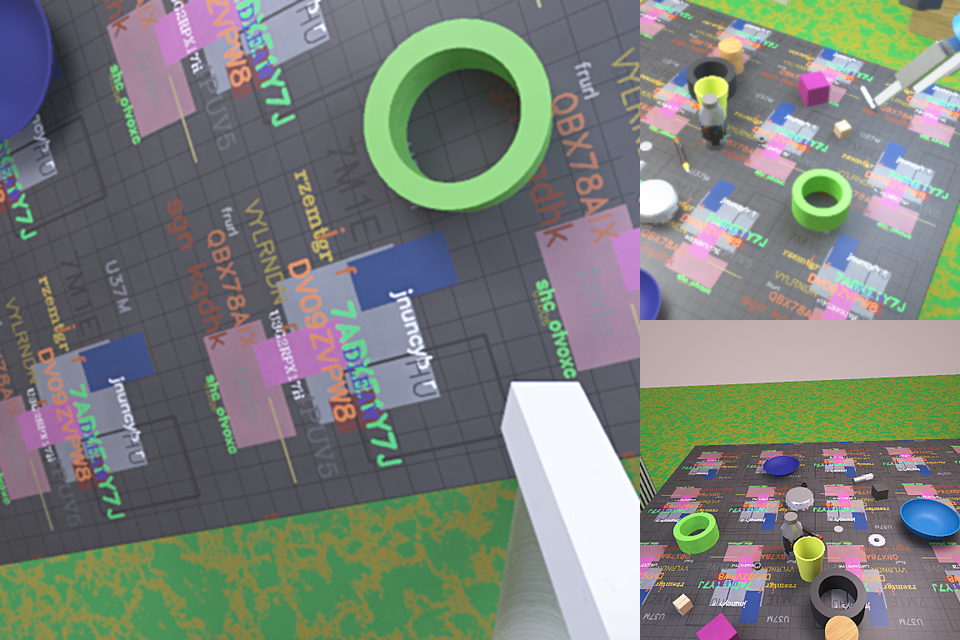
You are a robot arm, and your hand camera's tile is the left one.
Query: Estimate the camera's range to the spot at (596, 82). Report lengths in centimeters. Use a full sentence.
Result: The z-distance from the camera to the spot at (596, 82) is 37.7 cm.
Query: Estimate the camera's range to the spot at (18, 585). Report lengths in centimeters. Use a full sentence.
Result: The z-distance from the camera to the spot at (18, 585) is 160.1 cm.
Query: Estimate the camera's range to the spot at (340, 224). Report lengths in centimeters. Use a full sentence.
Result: The z-distance from the camera to the spot at (340, 224) is 44.5 cm.
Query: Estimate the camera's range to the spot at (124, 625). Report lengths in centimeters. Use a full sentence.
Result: The z-distance from the camera to the spot at (124, 625) is 149.1 cm.
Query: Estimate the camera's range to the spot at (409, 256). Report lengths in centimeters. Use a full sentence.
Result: The z-distance from the camera to the spot at (409, 256) is 43.0 cm.
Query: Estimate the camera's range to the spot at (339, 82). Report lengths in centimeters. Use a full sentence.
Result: The z-distance from the camera to the spot at (339, 82) is 43.2 cm.
